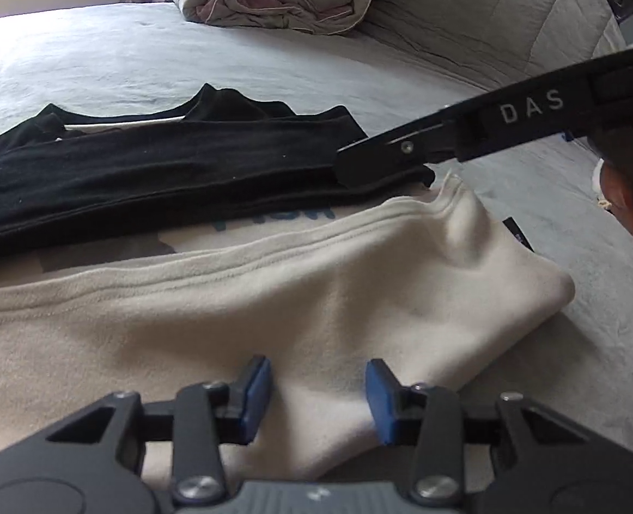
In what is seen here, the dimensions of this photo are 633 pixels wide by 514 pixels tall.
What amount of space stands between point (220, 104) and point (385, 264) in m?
0.22

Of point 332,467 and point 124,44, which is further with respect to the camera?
point 124,44

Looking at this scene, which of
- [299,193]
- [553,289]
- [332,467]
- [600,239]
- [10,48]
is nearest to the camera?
[332,467]

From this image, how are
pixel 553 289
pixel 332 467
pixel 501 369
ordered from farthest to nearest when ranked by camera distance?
pixel 553 289 > pixel 501 369 > pixel 332 467

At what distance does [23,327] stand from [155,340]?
61mm

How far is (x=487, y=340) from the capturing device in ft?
0.58

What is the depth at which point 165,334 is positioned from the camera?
0.15 metres

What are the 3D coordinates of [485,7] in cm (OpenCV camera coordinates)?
(41.6, -62.1, 80.8)

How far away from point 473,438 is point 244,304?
0.11 metres

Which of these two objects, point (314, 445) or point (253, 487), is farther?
point (314, 445)

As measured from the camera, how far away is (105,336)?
0.477 ft

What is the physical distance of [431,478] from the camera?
6.1 centimetres

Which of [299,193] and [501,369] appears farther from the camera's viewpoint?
[299,193]

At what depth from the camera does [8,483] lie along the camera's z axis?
0.05 metres

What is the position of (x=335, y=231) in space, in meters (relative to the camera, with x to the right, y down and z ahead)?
(0.010, -0.014, 0.224)

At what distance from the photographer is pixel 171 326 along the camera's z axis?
0.15 metres

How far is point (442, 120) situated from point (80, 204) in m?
0.18

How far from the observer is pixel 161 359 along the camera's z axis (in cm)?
14.8

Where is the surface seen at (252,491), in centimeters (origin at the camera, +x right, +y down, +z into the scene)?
(-1.1, 3.8, 5.8)

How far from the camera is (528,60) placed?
0.75m

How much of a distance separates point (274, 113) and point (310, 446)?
1.042 feet

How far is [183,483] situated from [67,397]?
0.09 metres

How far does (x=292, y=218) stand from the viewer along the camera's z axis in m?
0.24
